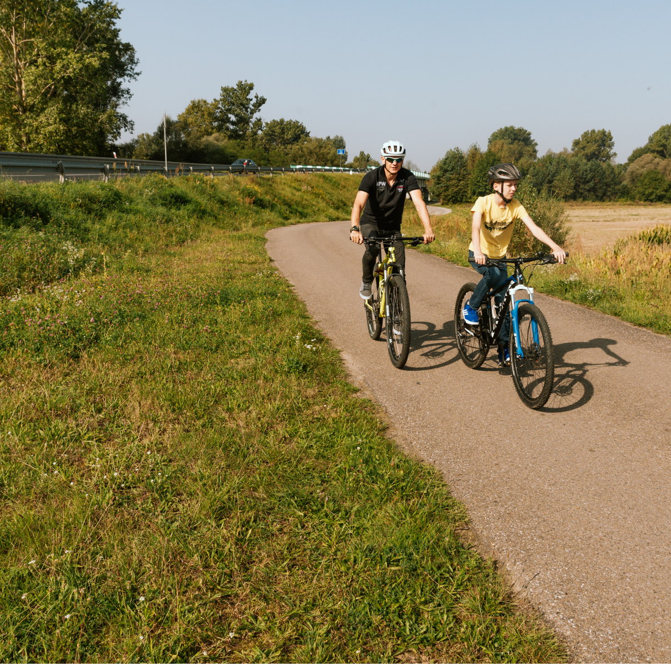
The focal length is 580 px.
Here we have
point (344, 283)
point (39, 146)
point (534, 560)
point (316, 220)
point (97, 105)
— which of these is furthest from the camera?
point (97, 105)

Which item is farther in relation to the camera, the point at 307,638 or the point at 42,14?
the point at 42,14

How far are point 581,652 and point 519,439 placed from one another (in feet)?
7.08

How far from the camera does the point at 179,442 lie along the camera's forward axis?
4396 millimetres

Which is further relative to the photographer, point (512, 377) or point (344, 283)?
point (344, 283)

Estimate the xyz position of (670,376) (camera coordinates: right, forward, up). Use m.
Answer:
(3.50, 6.02, -0.43)

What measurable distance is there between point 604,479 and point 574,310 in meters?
5.87

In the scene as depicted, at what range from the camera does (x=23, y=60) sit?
93.6 feet

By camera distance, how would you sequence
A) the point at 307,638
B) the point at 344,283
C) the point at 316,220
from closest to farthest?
the point at 307,638
the point at 344,283
the point at 316,220

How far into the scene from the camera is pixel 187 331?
720 centimetres

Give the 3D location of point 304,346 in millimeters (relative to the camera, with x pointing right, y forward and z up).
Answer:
(-354, 6715, -122)

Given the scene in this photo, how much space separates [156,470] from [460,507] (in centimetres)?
203

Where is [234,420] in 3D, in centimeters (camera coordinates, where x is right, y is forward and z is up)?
(-82, 481, -69)

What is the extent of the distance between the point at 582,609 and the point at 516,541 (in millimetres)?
563

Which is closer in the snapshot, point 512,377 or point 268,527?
point 268,527

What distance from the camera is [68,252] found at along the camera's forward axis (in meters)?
11.3

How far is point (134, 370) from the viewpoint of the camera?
582 centimetres

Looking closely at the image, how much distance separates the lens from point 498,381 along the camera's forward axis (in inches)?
233

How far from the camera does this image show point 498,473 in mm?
4062

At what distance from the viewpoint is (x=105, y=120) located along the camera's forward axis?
3299 centimetres

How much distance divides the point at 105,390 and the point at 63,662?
3079 millimetres

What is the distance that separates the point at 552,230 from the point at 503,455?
14.8 m

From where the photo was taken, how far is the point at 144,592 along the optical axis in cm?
290
